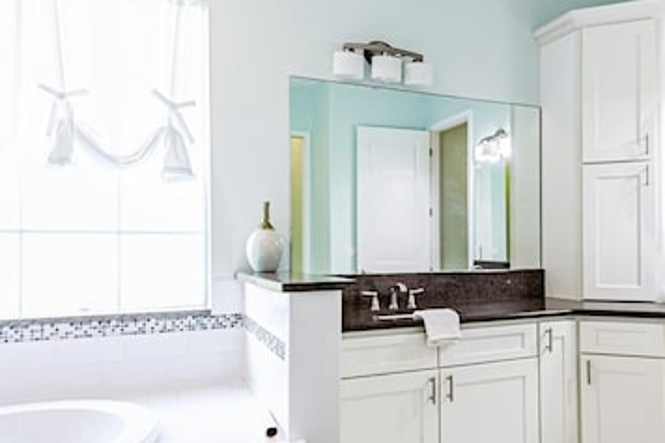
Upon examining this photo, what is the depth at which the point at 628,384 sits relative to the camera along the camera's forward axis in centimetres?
239

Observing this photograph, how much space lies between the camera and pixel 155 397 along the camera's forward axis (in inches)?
90.0

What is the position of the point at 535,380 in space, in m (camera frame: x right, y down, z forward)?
(0.97, 0.76, 2.43)

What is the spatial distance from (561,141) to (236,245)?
190 cm

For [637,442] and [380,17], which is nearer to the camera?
[637,442]

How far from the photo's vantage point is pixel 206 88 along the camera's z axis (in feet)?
8.50

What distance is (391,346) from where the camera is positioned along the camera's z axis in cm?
224

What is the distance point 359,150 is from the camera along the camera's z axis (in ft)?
9.22

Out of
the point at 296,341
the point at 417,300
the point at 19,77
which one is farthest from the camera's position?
the point at 417,300

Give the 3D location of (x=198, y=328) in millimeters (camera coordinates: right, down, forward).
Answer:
(-575, 480, 2499)

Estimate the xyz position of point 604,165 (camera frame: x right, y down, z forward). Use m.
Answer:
(1.51, -0.31, 2.83)

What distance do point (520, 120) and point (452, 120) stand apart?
456 mm

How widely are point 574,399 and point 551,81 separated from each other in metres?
1.80

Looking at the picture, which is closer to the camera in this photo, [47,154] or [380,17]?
[47,154]

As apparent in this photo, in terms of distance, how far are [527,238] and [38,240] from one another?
8.03 ft

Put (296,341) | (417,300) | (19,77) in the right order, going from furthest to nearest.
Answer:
(417,300) → (19,77) → (296,341)

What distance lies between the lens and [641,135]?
271 cm

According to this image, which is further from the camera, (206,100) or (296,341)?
(206,100)

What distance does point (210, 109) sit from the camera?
258cm

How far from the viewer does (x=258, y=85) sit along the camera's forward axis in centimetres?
266

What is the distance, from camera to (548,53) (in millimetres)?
3103

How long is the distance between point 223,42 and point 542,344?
2.04 m

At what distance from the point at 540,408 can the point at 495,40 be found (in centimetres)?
204
